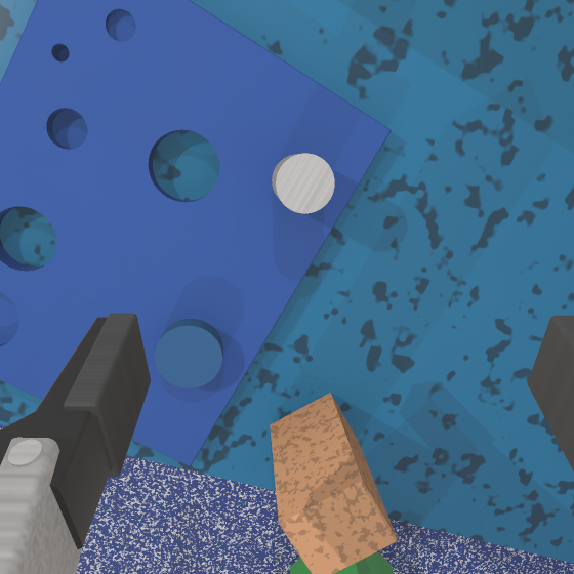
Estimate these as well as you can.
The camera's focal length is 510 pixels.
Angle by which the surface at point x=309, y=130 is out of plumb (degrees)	90°
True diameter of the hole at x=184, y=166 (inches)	1.0 inches
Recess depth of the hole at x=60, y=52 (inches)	0.3 inches
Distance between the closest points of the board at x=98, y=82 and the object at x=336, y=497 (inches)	0.9 inches
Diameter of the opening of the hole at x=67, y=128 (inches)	0.6 inches
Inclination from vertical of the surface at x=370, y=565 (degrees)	0°
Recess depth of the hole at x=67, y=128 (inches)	0.2 inches
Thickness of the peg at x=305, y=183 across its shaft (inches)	0.8 inches
